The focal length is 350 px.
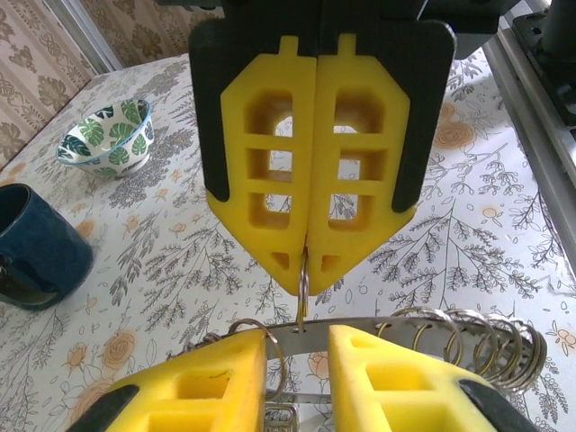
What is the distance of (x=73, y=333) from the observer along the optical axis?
0.29 m

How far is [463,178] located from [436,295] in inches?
4.32

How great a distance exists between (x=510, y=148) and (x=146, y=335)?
33.2cm

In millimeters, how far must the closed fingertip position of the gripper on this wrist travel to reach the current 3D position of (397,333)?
55

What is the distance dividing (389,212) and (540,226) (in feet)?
0.70

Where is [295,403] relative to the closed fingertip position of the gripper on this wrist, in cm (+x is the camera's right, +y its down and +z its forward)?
(0.1, 7.7, 11.4)

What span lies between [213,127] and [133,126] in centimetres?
44.0

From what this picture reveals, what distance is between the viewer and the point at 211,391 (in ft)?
0.23

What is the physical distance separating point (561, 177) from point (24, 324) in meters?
0.47

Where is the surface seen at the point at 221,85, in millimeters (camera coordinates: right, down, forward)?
(-15, -28, 75)

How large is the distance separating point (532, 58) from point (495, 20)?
333mm

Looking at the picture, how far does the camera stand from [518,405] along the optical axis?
0.585ft

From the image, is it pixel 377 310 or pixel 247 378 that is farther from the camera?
pixel 377 310

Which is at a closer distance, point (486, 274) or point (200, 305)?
point (486, 274)

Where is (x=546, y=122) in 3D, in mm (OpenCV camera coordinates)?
(219, -80, 297)

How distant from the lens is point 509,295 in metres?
0.21

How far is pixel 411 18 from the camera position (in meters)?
0.07

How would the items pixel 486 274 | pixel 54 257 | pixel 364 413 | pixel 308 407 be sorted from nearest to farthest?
1. pixel 364 413
2. pixel 308 407
3. pixel 486 274
4. pixel 54 257

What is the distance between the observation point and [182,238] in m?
0.33

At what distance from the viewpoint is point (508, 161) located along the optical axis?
0.924ft

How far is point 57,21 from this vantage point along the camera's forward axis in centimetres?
67.7

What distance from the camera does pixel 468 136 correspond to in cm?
31.3

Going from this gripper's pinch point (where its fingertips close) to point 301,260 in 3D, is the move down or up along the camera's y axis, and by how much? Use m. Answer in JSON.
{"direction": "up", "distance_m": 0.023}

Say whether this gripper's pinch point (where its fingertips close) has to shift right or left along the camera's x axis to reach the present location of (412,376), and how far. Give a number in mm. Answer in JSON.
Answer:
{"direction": "right", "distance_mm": 23}

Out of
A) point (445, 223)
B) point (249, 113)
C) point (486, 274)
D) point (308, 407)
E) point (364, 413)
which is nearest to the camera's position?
point (364, 413)

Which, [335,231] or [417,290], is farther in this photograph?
[417,290]

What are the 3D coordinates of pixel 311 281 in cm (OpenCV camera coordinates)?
(0.6, 1.7, 9.5)
